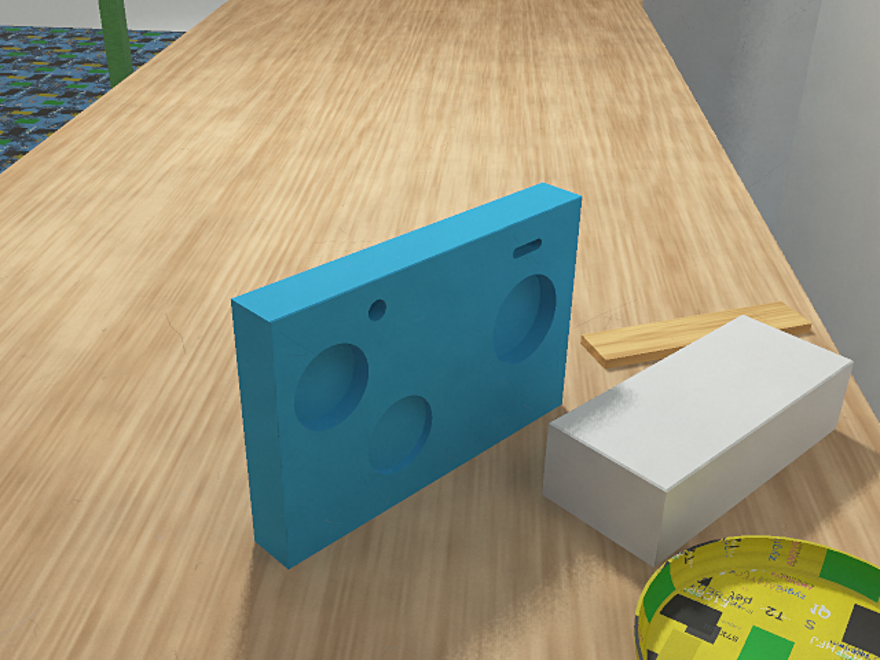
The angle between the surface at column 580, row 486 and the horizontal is 90°.
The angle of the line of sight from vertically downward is 60°.
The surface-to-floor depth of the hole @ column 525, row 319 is 0.010 m.
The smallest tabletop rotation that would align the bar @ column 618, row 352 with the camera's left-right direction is 20°.
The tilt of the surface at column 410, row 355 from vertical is 0°.
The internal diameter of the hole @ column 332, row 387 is 0.037 m.
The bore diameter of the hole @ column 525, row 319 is 0.045 m.
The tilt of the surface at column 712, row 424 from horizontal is 0°.
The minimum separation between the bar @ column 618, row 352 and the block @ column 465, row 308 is 0.044 m.
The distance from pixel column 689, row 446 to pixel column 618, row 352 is 0.137 m.
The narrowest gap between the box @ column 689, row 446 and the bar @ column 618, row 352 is 0.030 m.
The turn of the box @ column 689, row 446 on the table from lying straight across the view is 42°.
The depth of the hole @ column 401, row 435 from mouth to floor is 0.004 m.
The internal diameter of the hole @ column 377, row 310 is 0.009 m.
